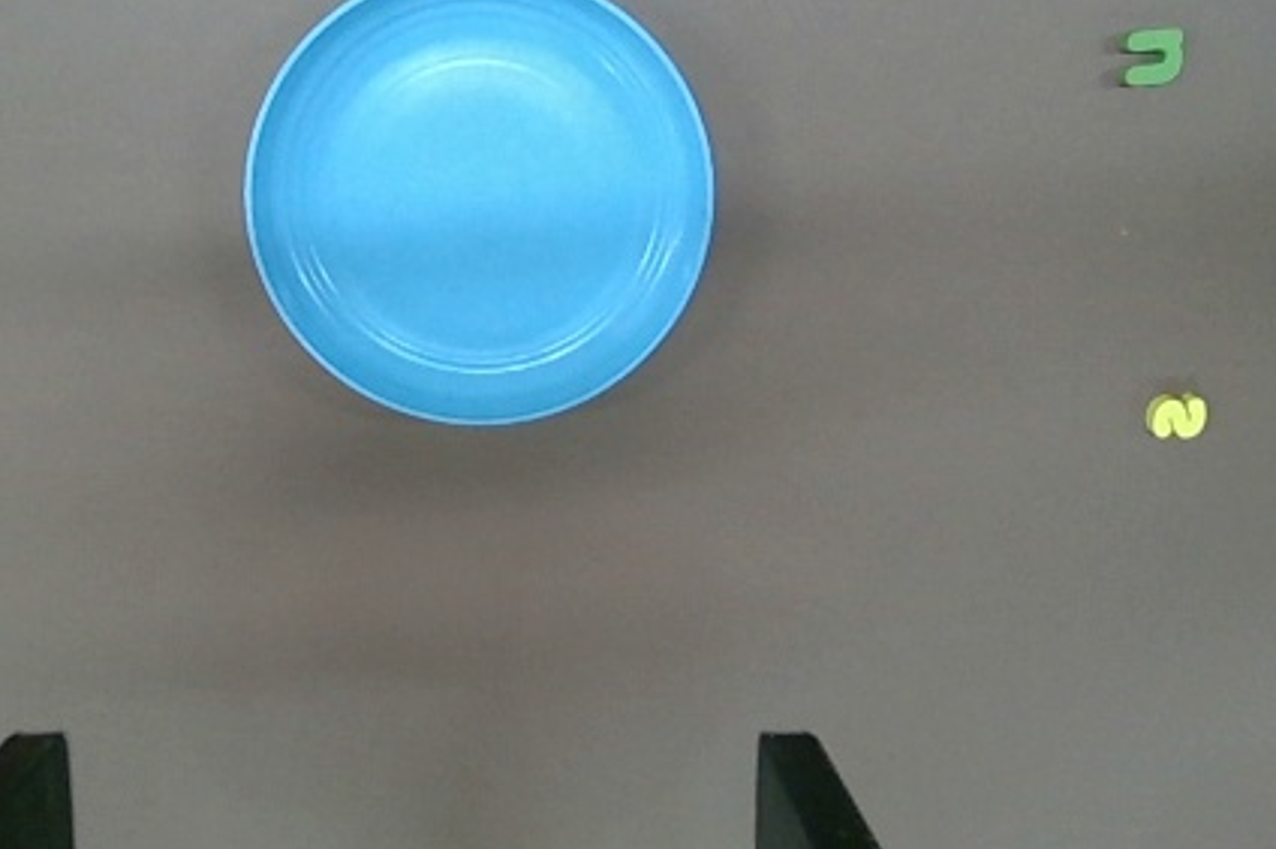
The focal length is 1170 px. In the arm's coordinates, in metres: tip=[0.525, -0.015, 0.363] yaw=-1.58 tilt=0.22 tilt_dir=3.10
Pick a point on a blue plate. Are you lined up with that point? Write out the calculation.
Blue plate: at (476, 161)
Spot straight below the gripper: (471, 210)
Offset right in the image ≈ 0.003 m
Offset up in the image ≈ 0.021 m
Image right, in the arm's axes = (cos(yaw), sin(yaw)) = (cos(-1.58), sin(-1.58)) = (-0.009, -1.000)
Image up, in the arm's axes = (-sin(yaw), cos(yaw)) = (1.000, -0.009)
Move = offset right * image right + offset up * image up = 0.003 * (-0.009, -1.000) + 0.021 * (1.000, -0.009) = (0.021, -0.003) m
Target = tip + move = (0.525, -0.015) + (0.021, -0.003) = (0.546, -0.018) m
Length of the move = sqrt(0.021^2 + (-0.003)^2) = 0.021 m
Lined up (within 0.02 m)? 0.021 >= 0.02, so no
